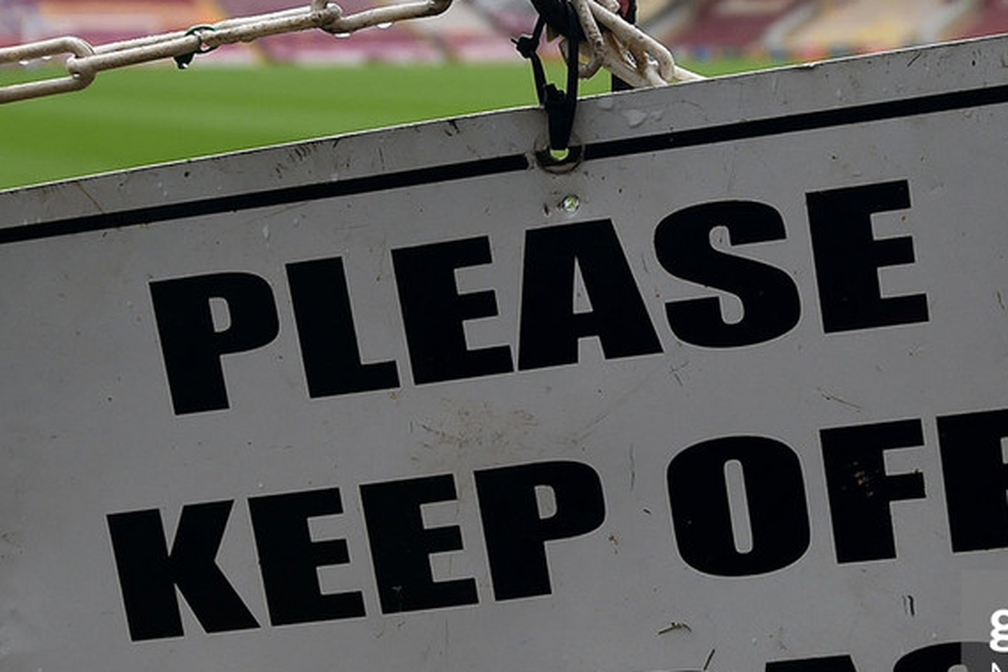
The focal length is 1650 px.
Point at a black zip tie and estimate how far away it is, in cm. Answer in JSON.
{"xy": [556, 101], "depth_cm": 48.6}
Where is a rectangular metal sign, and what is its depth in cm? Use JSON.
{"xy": [621, 519], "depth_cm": 52.3}
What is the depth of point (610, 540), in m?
0.524
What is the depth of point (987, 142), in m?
0.497
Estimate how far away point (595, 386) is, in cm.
51.4
